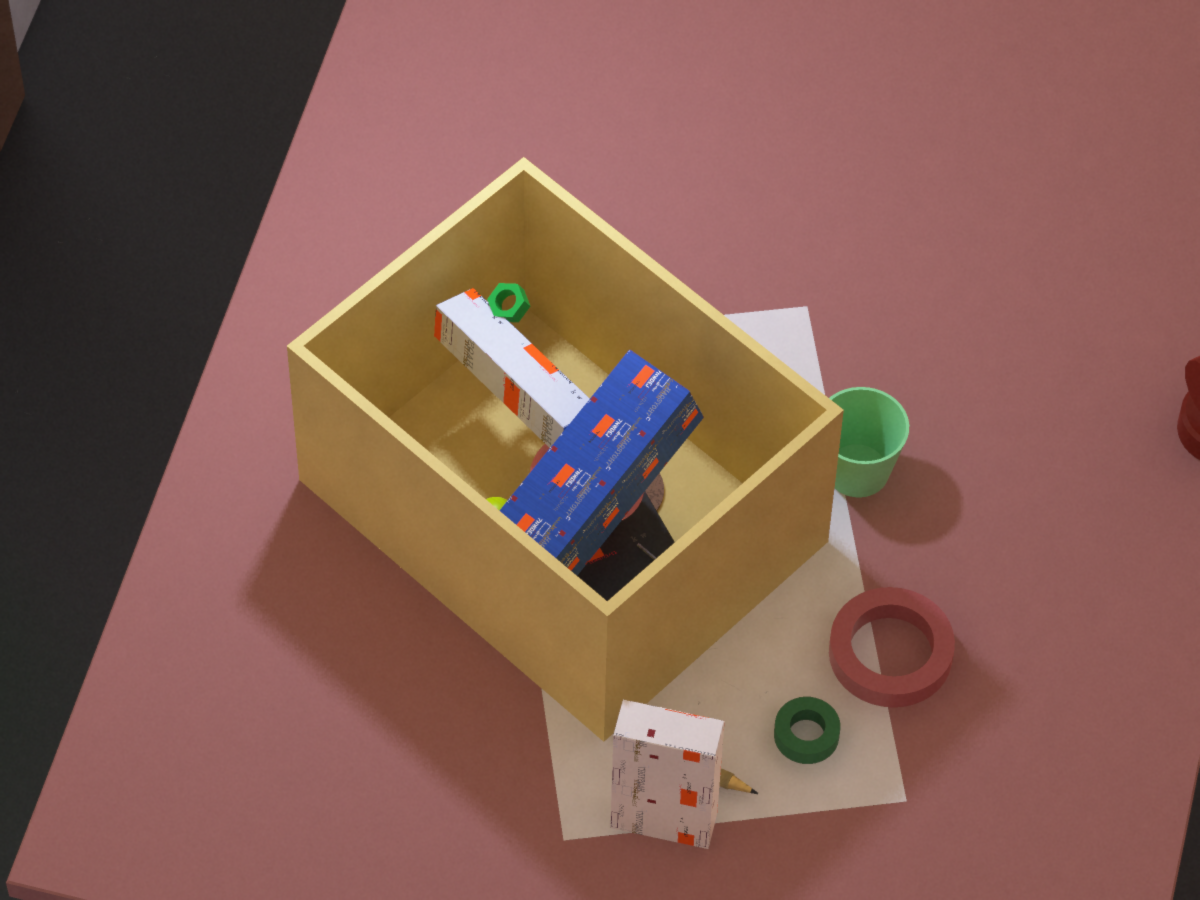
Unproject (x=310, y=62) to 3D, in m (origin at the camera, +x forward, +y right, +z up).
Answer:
(5.168, -0.381, 0.510)

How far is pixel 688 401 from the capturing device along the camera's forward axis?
3.487m

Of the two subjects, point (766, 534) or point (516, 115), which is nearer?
point (766, 534)

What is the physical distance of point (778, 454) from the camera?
3.452 m

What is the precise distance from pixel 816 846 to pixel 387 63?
975 millimetres

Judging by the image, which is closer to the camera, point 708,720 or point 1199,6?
point 708,720

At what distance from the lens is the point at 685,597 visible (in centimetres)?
347.2

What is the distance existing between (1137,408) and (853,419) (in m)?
0.281

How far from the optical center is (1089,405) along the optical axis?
12.309ft

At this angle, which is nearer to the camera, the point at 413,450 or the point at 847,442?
the point at 413,450

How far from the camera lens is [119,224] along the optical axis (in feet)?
16.464

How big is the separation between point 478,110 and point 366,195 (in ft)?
0.502

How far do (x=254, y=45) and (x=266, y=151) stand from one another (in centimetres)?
17.8

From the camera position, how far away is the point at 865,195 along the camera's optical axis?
3.886 meters

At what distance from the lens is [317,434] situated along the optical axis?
3.587 m

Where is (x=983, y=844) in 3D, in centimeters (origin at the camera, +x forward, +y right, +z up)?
(349.0, 34.1, -35.1)

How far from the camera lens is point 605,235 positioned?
3.583 m
